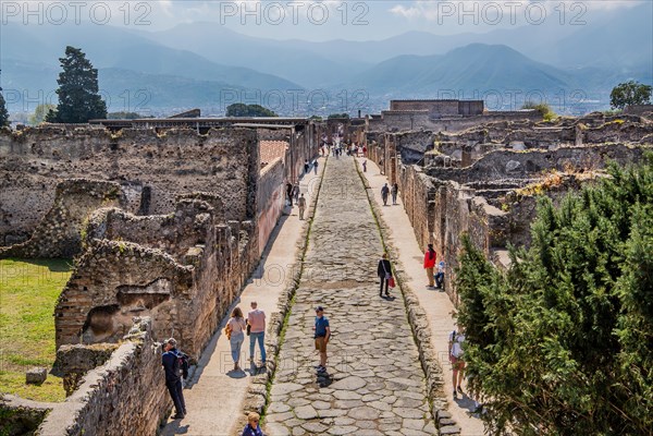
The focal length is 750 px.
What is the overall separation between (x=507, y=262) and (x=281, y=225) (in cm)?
1717

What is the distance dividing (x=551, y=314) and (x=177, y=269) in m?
7.62

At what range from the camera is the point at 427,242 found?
76.0 ft

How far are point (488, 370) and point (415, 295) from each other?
1017cm

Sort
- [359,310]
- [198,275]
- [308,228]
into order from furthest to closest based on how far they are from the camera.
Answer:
[308,228] → [359,310] → [198,275]

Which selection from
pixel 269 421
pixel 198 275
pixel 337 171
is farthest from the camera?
pixel 337 171

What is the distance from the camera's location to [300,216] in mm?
31078

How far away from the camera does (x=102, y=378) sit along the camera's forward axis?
812cm

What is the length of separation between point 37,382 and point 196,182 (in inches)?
494

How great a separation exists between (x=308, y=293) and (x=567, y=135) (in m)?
24.4

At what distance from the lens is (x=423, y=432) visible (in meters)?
11.3

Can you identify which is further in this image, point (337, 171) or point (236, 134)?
point (337, 171)

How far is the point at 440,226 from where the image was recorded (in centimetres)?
2062

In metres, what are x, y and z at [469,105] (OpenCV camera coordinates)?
(14.07, -11.08, 74.19)

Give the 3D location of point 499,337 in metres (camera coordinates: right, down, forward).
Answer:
(1.95, 1.35, 8.55)

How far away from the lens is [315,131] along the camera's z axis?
6750 centimetres

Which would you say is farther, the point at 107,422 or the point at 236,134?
the point at 236,134

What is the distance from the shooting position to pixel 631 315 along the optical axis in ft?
21.3

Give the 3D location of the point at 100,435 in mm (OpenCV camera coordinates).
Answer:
(-2363, 2272, 7895)

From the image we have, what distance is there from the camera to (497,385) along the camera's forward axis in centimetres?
809

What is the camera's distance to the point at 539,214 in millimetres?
8875

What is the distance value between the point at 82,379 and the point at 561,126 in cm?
4208

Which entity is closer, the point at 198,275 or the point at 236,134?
the point at 198,275
